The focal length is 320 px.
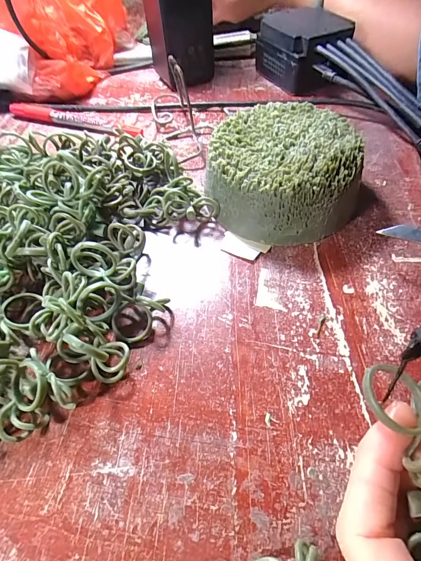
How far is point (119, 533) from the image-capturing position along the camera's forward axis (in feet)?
0.411

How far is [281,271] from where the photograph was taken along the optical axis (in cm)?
20.3

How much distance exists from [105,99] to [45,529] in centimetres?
37.2

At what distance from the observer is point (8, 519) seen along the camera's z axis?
0.132 m

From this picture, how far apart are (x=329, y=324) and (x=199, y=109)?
10.15 inches

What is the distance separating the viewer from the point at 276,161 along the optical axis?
20.0 cm

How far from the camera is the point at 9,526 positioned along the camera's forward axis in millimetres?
130

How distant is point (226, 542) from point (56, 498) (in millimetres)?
73

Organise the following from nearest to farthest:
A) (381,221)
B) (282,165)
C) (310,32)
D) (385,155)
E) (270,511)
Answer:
(270,511) < (282,165) < (381,221) < (385,155) < (310,32)

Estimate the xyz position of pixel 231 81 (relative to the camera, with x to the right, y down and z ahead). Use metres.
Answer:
(0.025, -0.223, 0.374)

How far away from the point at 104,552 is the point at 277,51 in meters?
0.413

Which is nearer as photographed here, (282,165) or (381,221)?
(282,165)

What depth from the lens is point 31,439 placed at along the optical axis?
5.90 inches

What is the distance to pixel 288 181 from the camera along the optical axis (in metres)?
0.191

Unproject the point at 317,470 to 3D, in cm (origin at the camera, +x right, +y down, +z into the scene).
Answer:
(4.7, 8.2, 13.3)

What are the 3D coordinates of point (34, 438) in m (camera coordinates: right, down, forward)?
(-0.081, 0.073, 0.150)

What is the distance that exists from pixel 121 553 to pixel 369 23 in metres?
0.470

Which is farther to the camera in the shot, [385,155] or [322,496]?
[385,155]

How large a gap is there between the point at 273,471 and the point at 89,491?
7.9 cm

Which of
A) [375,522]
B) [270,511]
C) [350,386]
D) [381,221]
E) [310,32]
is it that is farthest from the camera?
[310,32]

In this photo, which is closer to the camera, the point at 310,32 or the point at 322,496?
the point at 322,496

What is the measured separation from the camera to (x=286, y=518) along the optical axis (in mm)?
124

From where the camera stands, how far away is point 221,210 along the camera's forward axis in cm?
22.4
